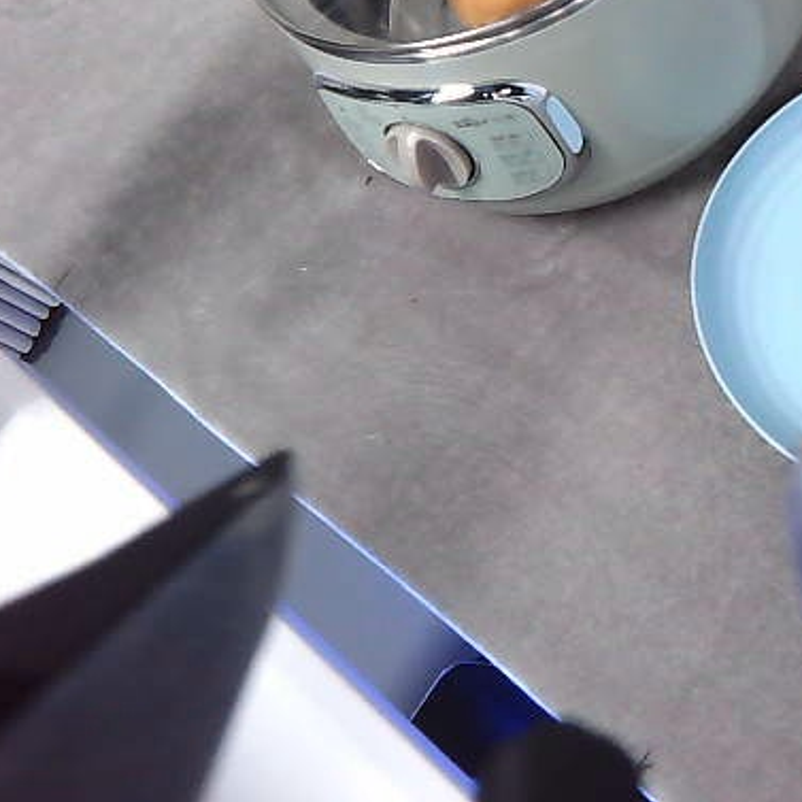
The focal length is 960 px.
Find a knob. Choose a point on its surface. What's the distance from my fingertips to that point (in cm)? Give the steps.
Where the fingertips would meet: at (543, 475), depth ~ 13.4 cm
Knob: at (430, 160), depth ~ 39.6 cm
Forward = object depth - fingertip depth = 39.6 - 13.4 = 26.2 cm
Right of the fingertips ~ -4.7 cm
Down from the fingertips ~ -8.0 cm
Straight-line distance = sqrt(forward**2 + right**2 + down**2) = sqrt(26.2**2 + (-4.7)**2 + (-8.0)**2) = 27.8 cm
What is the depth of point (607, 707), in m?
0.36
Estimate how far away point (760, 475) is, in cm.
37.9
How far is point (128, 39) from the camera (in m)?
0.66
